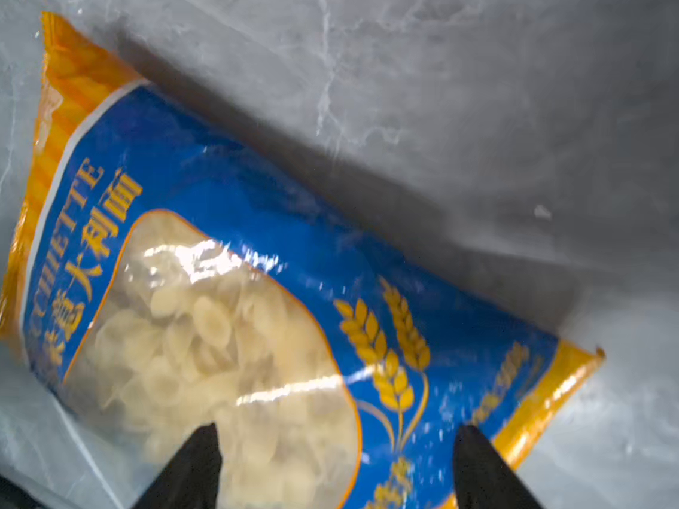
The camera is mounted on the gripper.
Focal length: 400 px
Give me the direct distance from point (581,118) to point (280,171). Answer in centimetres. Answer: Approximately 12.1 cm
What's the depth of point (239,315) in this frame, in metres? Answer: Approximately 0.155 m
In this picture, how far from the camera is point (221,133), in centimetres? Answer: Approximately 17.5 cm
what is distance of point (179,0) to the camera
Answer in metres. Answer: Approximately 0.187 m
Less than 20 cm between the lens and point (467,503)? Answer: Yes
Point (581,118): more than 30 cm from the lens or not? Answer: No
